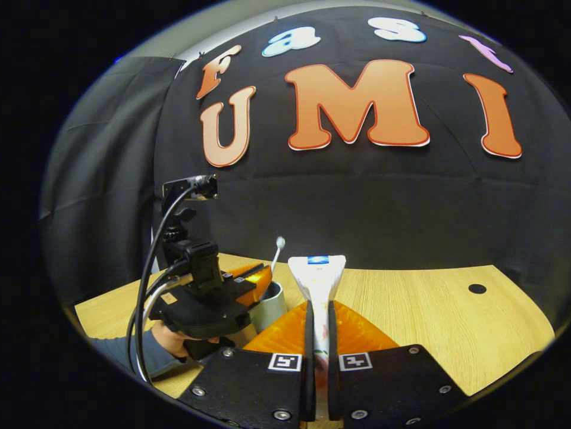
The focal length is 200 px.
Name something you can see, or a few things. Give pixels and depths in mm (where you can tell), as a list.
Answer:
- toothbrush [279,245]
- grey cup [271,305]: 261 mm
- white toothpaste tube [317,280]: 142 mm
- wooden desktop [440,322]: 204 mm

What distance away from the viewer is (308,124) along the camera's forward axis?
1.456 feet

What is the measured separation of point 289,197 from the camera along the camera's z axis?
53.7 centimetres

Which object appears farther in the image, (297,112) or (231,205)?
(231,205)

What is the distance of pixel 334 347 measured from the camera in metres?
0.07

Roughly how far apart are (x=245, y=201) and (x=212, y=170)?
0.675 feet

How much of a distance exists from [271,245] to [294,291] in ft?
0.72

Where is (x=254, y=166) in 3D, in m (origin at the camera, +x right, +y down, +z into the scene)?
(-0.100, -0.166, 0.567)

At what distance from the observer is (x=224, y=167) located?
0.63m

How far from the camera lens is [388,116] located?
1.107 ft

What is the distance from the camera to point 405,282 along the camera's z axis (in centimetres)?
37.5

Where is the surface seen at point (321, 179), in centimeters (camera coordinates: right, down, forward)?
(9.0, -10.2, 47.5)

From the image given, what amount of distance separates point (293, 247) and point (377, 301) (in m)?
0.31

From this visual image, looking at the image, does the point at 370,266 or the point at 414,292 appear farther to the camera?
the point at 370,266

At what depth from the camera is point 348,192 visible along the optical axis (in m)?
0.45

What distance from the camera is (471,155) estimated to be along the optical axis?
25.7cm

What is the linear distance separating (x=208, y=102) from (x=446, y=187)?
87.8 centimetres

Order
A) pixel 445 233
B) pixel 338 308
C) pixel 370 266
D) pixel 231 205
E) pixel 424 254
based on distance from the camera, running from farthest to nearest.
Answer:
pixel 231 205 > pixel 370 266 > pixel 424 254 > pixel 445 233 > pixel 338 308
